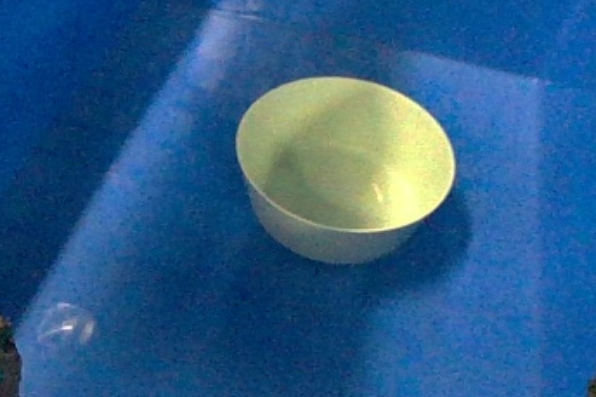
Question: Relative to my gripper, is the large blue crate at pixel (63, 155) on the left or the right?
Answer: left

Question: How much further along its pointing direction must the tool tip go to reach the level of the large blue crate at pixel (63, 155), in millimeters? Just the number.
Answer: 306

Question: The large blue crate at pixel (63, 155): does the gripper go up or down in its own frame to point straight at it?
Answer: down

